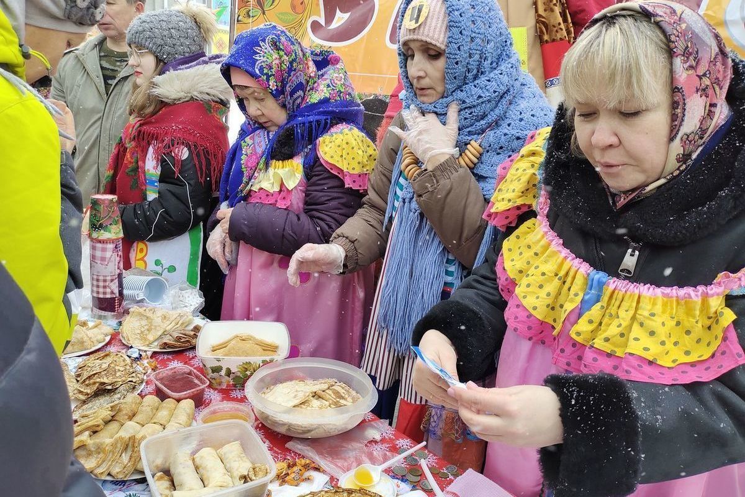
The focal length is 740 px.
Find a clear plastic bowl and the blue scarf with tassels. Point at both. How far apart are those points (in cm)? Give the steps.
Clear plastic bowl: pixel (310, 415), depth ≈ 138.7 cm
Blue scarf with tassels: pixel (294, 92), depth ≈ 209.2 cm
Difference in the image plane ≈ 76.4 cm
Depth difference = 209.2 - 138.7 = 70.5 cm
Straight-line distance = sqrt(difference in the image plane^2 + depth difference^2) = sqrt(76.4^2 + 70.5^2) = 104.0 cm
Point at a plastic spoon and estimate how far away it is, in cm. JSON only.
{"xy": [375, 471], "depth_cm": 130.6}
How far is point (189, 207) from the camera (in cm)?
231.9
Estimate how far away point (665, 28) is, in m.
1.092
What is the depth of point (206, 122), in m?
2.380
